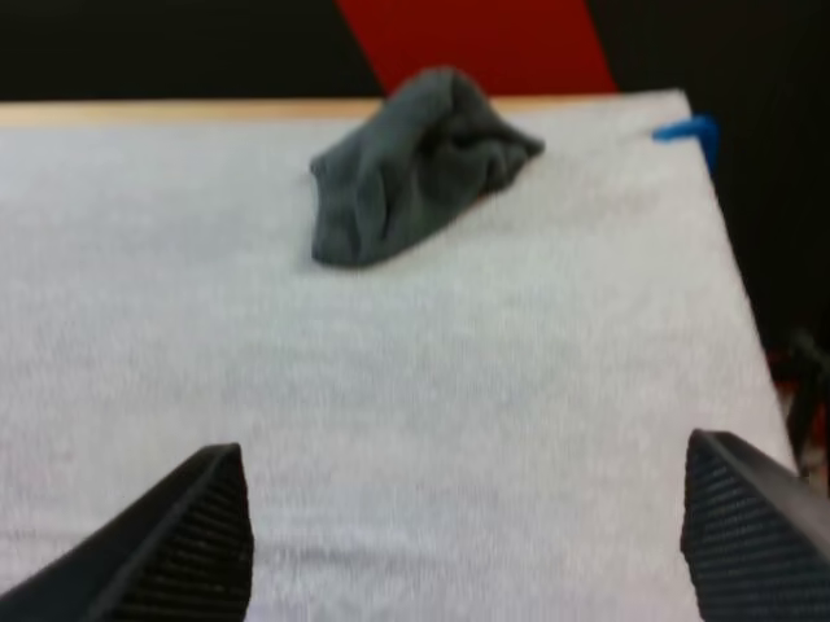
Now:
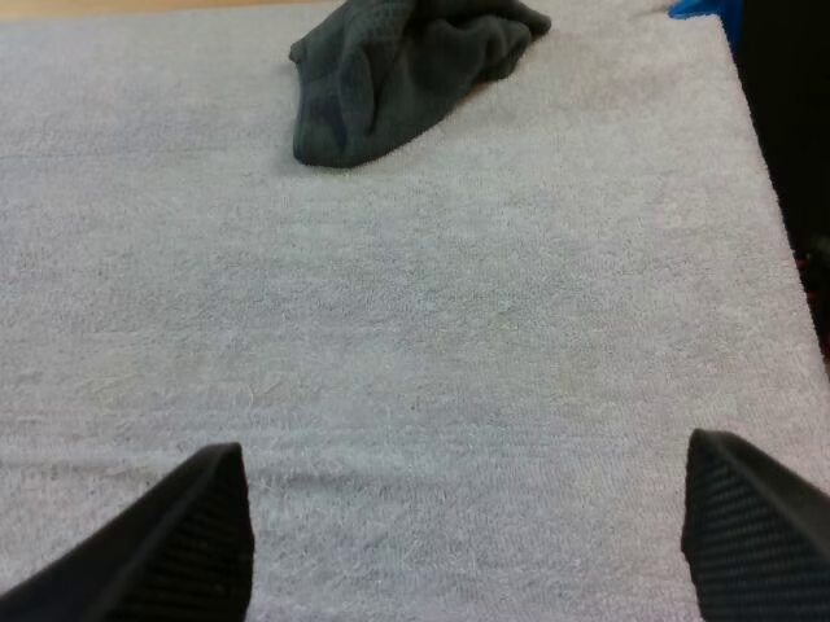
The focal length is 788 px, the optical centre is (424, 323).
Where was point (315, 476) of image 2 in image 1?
[326, 551]
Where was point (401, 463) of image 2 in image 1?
[406, 541]
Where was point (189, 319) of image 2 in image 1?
[212, 404]
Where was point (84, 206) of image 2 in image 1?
[118, 298]
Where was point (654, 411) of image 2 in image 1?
[638, 498]
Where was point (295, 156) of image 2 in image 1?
[312, 257]
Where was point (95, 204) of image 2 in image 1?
[127, 296]
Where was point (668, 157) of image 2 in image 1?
[650, 267]
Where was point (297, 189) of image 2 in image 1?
[314, 287]
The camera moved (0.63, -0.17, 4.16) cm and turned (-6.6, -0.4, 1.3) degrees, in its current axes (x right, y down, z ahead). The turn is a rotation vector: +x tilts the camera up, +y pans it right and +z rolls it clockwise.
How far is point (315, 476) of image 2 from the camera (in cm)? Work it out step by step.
In image 1: (326, 551)
Lens distortion: small
Without the rotation = (326, 551) rotated by (6.6, 0.4, -1.3) degrees = (338, 457)
Shift in x = 338 - 315 = 23 px
Pixels from centre = 338 - 424 = -86 px
Depth = (focal length × move right - pixels from centre × move ahead) / shift = (788 × 0.63 - (-86) × 4.16) / 23 = (496.44 - (-357.76)) / 23 = 854.2 / 23 = 37.1 cm
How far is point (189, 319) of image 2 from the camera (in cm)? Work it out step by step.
In image 1: (212, 404)
Lens distortion: small
Without the rotation = (212, 404) rotated by (6.6, 0.4, -1.3) degrees = (220, 318)
Shift in x = 220 - 189 = 31 px
Pixels from centre = 220 - 424 = -204 px
Depth = (focal length × move right - pixels from centre × move ahead) / shift = (788 × 0.63 - (-204) × 4.16) / 31 = (496.44 - (-848.64)) / 31 = 1345.08 / 31 = 43.4 cm
